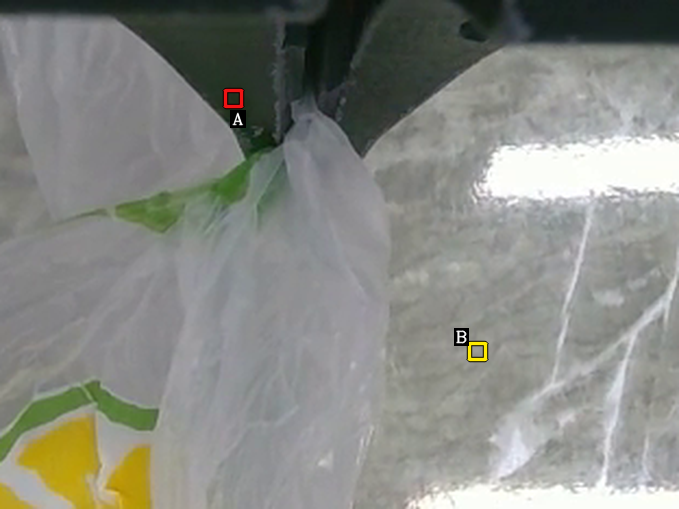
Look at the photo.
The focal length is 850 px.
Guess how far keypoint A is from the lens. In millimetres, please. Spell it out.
ninety-seven millimetres
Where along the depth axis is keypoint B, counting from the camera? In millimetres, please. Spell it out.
two hundred seventy-three millimetres
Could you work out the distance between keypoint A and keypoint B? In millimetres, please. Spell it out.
one hundred ninety-one millimetres
